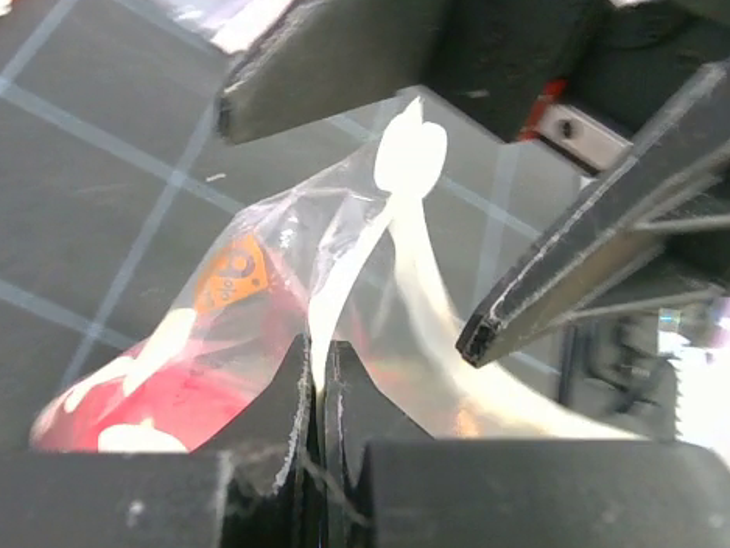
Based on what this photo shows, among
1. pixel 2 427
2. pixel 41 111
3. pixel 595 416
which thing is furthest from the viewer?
pixel 595 416

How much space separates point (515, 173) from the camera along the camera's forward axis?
1.651 feet

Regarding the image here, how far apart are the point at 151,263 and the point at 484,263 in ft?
0.774

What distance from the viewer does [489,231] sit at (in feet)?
1.522

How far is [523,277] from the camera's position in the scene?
0.355 feet

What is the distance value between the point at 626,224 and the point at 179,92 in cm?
33.4

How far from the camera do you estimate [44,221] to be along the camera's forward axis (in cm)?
31.3

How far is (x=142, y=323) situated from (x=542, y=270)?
258mm

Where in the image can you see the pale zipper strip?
(366, 249)

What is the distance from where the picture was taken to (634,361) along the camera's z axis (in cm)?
46.5

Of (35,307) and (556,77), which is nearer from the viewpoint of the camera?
(556,77)

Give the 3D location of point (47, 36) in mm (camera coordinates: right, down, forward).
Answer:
(-189, -141, 352)

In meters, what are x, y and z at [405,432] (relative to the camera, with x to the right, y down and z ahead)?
(0.006, 0.023, 0.089)

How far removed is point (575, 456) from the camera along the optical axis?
0.035m

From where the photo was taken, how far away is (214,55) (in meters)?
0.405

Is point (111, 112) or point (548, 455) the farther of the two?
point (111, 112)

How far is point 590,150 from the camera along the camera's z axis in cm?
17.3

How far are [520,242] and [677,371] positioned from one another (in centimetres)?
16.9
